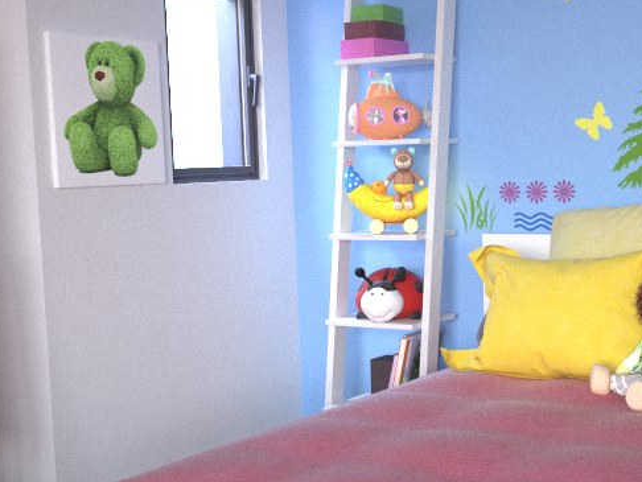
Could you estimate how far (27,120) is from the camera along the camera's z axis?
11.0ft

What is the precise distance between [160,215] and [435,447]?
5.52ft

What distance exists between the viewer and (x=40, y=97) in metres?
3.37

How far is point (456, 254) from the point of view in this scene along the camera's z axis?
13.0 ft

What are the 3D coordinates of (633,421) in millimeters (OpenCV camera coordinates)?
(679, 393, 2492)

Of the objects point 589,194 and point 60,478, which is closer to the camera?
point 60,478

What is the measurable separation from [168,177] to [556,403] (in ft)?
5.22

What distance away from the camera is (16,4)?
3.35m

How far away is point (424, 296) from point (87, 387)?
42.7 inches

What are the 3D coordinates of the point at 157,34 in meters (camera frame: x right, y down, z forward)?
(-0.51, -0.65, 3.76)

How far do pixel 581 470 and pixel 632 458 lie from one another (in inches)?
5.1

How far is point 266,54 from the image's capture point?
4.21 m

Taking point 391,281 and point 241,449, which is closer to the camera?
point 241,449

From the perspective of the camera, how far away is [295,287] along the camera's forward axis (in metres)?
4.37

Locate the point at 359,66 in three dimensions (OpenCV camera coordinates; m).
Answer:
(0.13, -0.59, 4.00)

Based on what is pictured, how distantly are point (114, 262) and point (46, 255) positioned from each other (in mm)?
265

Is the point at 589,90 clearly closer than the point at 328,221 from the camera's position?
Yes

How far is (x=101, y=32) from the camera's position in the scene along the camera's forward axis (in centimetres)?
356

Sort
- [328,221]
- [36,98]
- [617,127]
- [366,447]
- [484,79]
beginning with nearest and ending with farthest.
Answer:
[366,447], [36,98], [617,127], [484,79], [328,221]

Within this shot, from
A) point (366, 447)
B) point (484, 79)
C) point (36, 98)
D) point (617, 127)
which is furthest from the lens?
point (484, 79)

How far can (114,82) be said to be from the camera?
3584 millimetres

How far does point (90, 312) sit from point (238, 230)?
0.74 metres

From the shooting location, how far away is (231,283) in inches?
160
